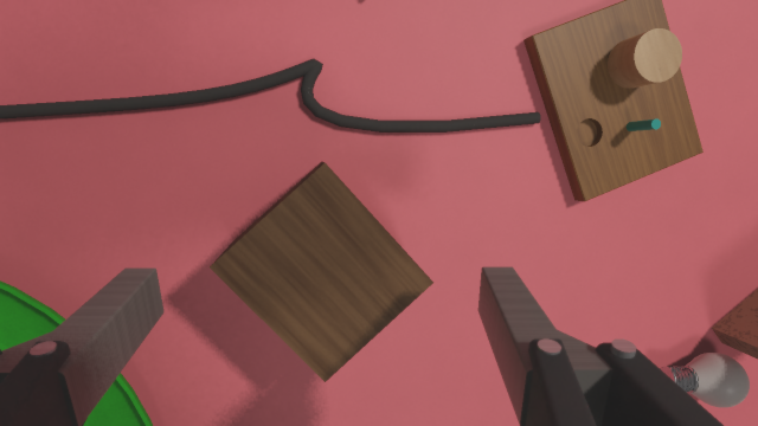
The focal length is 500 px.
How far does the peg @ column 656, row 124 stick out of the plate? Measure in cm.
1.7
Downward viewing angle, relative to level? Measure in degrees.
80
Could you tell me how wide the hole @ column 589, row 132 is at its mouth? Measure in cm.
1.2
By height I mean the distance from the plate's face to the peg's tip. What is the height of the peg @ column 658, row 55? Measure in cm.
1.8
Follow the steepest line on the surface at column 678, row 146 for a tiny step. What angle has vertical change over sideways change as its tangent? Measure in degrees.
0
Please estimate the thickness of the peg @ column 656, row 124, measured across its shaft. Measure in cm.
0.4
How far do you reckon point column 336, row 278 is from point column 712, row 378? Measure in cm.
18.5
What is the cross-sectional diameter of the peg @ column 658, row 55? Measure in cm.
2.1
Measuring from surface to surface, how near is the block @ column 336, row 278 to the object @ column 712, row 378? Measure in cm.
13.4
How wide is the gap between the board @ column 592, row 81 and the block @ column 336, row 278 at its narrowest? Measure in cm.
8.2
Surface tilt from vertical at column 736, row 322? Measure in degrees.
0
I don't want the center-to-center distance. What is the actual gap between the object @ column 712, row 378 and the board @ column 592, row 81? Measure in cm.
8.8
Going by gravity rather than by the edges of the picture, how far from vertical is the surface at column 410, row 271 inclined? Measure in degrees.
90
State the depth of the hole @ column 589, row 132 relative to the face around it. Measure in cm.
0.4
